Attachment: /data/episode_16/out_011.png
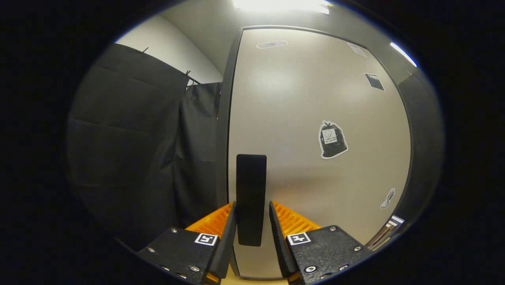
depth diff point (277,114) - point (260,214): 0.035m
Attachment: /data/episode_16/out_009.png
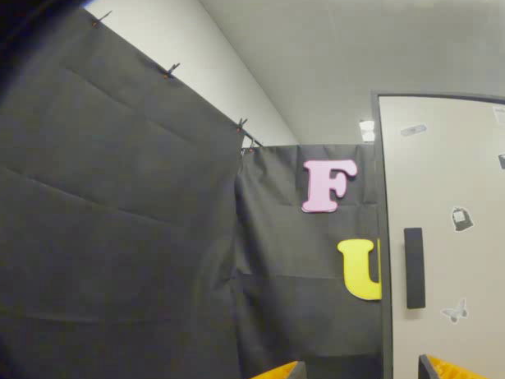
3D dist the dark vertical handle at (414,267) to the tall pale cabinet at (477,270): 0.141m
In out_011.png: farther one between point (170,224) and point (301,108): point (170,224)
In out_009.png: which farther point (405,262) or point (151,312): point (151,312)
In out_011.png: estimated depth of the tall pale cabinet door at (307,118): 0.148m
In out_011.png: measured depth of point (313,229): 0.071m
